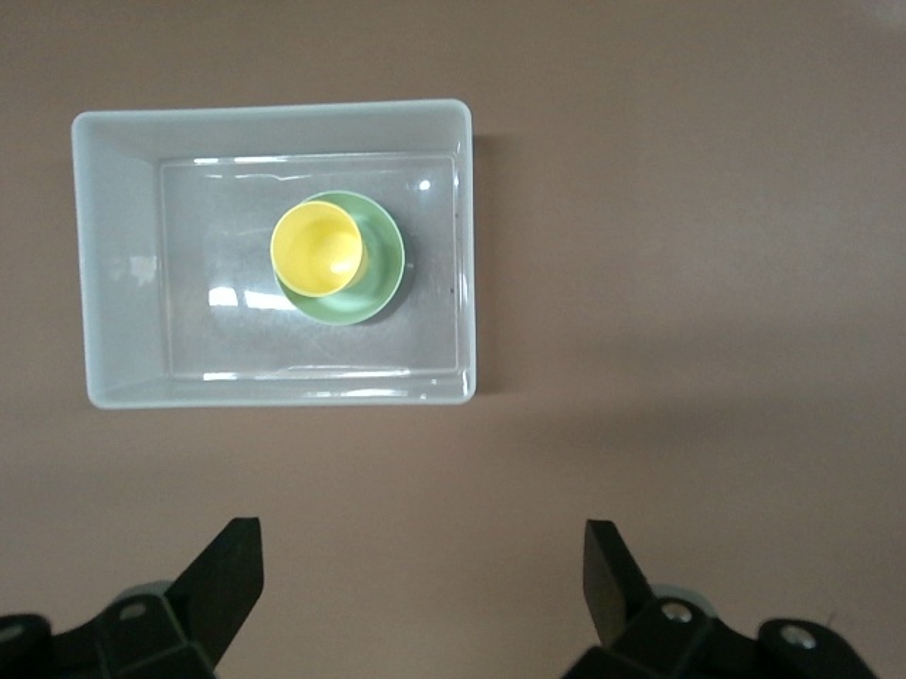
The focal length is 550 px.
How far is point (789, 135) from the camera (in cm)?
52.1
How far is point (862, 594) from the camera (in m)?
0.547
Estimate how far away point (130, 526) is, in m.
0.555
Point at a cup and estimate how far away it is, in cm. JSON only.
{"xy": [319, 258], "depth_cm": 48.1}
